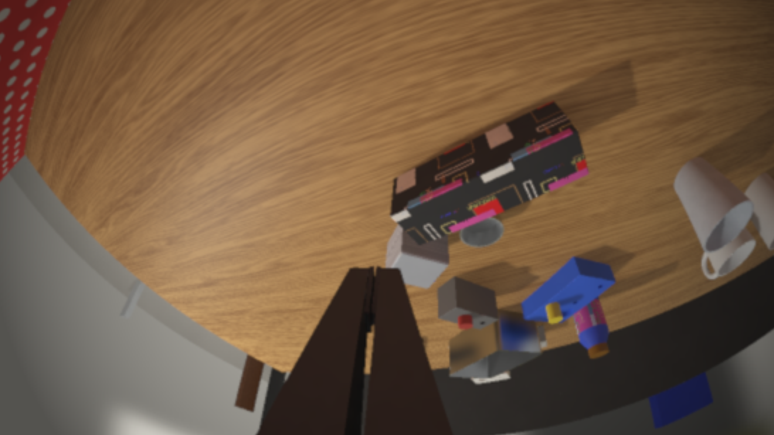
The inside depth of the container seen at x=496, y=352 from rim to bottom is 6.5 centimeters.
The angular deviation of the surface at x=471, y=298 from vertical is 0°.
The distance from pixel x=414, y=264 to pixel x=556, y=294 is 20.9 centimeters.
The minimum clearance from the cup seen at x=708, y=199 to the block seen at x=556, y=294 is 13.5 centimeters.
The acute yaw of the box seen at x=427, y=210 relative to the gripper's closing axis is 34°.
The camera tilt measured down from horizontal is 44°.
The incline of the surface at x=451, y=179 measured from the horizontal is 89°.
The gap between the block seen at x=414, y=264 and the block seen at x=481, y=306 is 5.7 centimeters.
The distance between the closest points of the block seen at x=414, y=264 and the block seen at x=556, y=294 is 17.5 centimeters.
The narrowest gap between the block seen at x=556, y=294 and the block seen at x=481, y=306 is 6.1 centimeters.
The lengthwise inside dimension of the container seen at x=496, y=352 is 14.4 centimeters.
